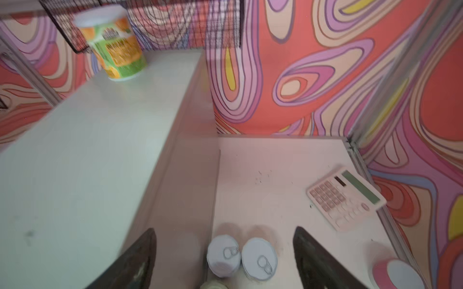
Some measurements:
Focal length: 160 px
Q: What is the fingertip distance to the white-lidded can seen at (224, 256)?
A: 0.315 m.
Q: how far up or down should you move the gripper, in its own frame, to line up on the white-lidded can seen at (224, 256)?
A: Down: 0.277 m.
